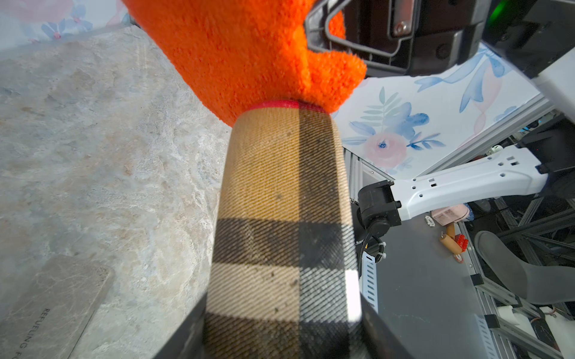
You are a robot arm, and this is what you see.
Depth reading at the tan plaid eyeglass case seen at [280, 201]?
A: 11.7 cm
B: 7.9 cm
B
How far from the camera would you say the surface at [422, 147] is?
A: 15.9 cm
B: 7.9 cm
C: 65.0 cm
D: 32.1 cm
C
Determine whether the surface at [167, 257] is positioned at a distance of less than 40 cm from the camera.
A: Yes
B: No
A
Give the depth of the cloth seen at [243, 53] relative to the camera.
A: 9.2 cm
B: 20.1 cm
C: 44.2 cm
A
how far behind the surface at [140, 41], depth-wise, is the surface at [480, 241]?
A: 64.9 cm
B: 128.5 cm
A
